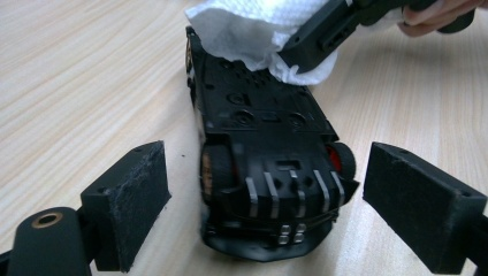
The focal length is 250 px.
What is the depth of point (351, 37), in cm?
22.8
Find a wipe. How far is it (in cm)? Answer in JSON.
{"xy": [244, 29], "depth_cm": 13.0}
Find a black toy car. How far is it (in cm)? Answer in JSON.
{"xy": [279, 168], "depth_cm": 8.4}
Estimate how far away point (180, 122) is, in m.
0.164
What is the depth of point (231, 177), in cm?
8.2
